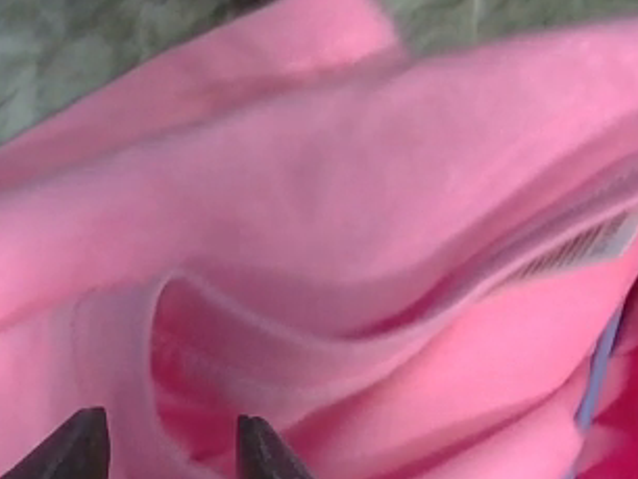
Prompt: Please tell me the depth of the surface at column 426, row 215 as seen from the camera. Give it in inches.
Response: 7.5in

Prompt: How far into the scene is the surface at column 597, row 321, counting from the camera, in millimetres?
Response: 212mm

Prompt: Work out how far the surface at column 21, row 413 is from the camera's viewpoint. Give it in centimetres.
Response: 16.2cm

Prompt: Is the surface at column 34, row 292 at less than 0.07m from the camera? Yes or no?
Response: No

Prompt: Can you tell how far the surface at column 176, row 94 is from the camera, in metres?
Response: 0.203m

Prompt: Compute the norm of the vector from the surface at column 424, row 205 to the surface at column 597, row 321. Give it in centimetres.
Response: 5.7cm

